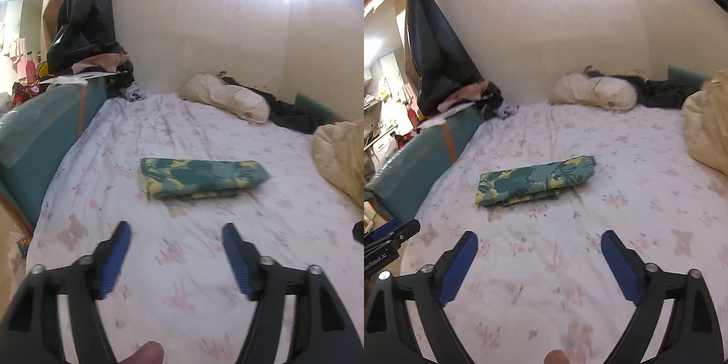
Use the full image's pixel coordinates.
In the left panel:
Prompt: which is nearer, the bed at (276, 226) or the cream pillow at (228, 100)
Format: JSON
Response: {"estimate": "bed"}

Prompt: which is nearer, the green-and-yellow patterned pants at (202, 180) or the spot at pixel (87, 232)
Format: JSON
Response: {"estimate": "spot at pixel (87, 232)"}

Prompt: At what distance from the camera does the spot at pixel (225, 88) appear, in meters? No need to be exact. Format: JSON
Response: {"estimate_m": 0.98}

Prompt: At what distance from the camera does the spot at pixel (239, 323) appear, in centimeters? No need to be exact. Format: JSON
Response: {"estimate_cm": 20}

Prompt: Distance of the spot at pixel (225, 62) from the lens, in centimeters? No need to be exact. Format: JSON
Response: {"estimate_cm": 113}

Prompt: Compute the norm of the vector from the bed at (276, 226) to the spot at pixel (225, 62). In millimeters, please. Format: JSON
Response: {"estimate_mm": 1290}

